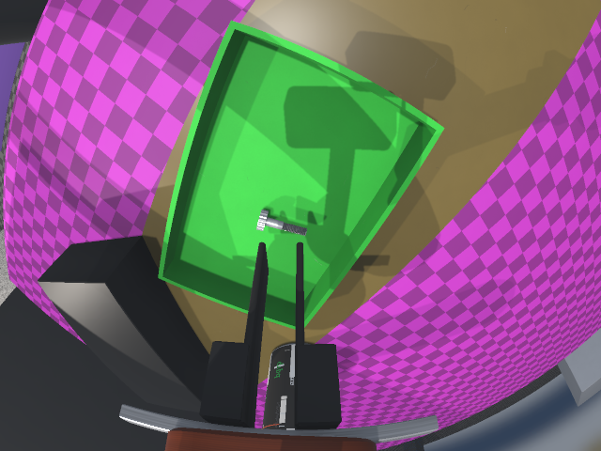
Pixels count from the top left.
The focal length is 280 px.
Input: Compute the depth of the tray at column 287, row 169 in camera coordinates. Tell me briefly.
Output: I'd say 175 millimetres.
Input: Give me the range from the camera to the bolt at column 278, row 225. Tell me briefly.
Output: Maybe 185 millimetres.
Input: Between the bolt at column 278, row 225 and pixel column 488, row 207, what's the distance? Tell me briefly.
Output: About 168 millimetres apart.
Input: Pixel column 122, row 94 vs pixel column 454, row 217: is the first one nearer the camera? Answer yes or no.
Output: Yes
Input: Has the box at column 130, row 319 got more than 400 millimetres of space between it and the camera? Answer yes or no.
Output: No
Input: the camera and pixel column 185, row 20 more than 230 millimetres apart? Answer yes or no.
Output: No
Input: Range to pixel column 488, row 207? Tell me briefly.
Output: Looks like 186 millimetres.
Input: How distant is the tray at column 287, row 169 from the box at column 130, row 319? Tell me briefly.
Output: Roughly 166 millimetres in a straight line.
